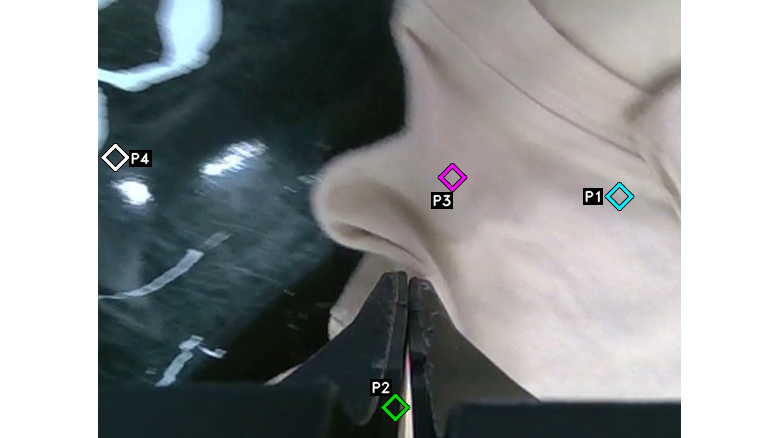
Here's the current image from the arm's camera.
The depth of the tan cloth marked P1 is 0.179 metres.
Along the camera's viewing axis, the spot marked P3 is 0.170 metres out.
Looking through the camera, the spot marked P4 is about 0.159 metres away.
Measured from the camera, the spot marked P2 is 0.079 metres away.
